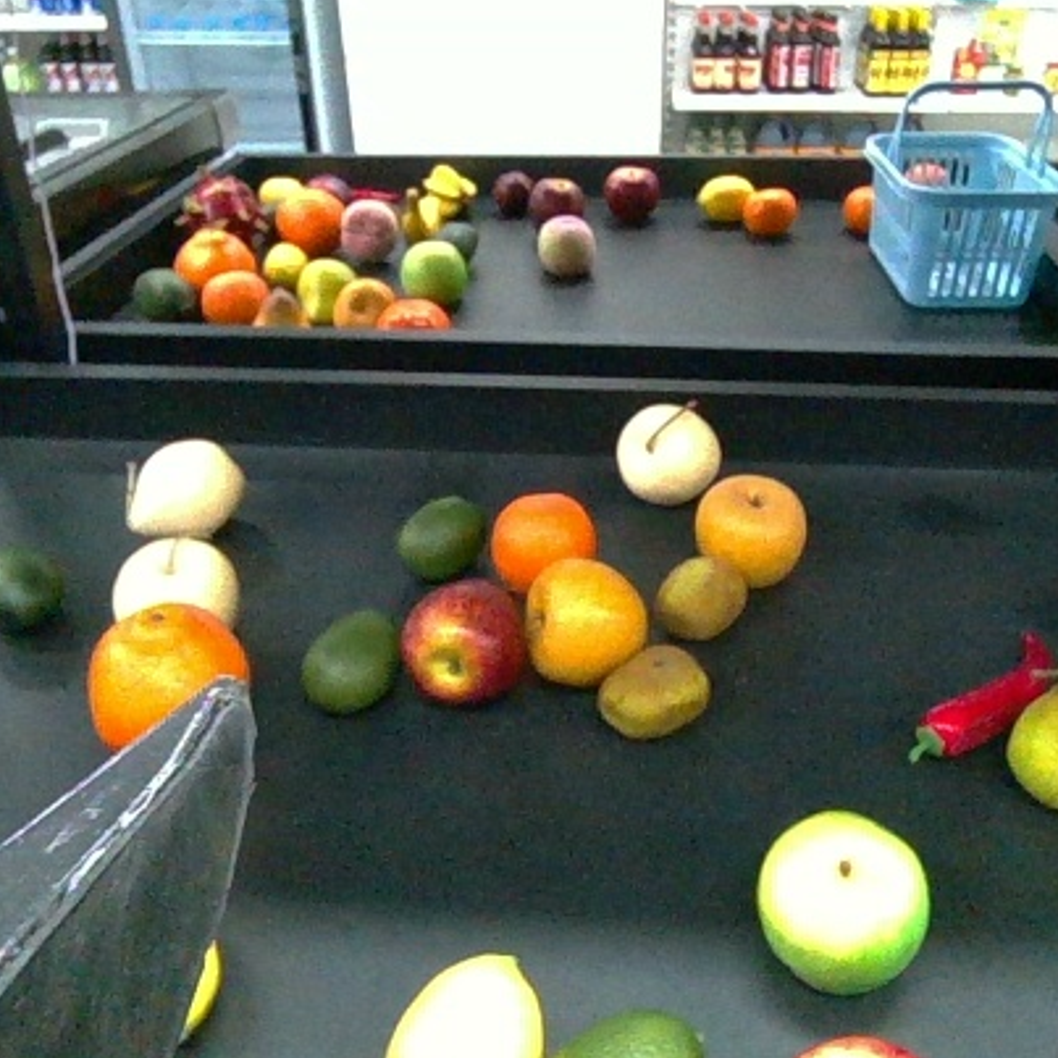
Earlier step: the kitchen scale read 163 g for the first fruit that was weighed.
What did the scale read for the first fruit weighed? The scale read 163 g.
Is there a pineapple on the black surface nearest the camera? No, there isn't one.
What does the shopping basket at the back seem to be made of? It seems to be made of plastic.
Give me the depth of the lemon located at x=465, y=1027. about 446 mm
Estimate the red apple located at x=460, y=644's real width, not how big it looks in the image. about 79 mm
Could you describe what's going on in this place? It looks like a shop or a mock-up of one, with assorted fruit spread over black display surfaces. A clear, pointed gripper finger reaches in from the lower left. Behind the displays there are shelves of bottles and a fridge.
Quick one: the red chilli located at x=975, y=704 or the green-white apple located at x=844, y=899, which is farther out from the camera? the red chilli
